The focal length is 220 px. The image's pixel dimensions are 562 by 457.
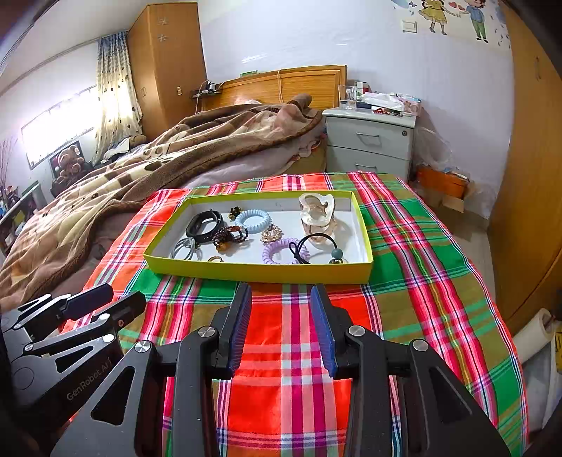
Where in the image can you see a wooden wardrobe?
(527, 176)

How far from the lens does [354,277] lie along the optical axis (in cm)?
21.1

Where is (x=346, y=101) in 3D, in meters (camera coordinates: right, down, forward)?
(0.290, -0.582, 0.773)

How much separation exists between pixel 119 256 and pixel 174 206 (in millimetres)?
150

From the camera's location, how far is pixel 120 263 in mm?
282

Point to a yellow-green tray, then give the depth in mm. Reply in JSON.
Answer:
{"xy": [260, 273], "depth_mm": 224}

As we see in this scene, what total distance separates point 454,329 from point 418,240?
0.446ft

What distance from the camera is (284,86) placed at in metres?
1.219

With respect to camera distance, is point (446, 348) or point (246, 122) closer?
point (446, 348)

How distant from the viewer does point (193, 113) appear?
173.7 centimetres

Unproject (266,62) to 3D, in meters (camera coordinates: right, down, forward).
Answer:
(-0.105, -1.359, 1.289)

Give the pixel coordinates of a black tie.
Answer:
(309, 246)

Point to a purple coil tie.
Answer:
(275,248)

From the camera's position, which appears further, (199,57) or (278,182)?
(199,57)

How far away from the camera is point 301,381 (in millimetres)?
148

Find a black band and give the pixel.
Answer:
[206,222]

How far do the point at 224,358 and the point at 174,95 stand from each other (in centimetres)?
221.3

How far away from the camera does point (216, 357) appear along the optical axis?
68mm

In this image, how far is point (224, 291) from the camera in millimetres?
231

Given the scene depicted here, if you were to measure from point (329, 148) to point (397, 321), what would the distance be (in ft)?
2.918

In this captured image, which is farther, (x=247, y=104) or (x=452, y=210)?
(x=247, y=104)

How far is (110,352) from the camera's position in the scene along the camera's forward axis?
0.069 meters

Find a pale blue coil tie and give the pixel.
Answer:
(253, 220)
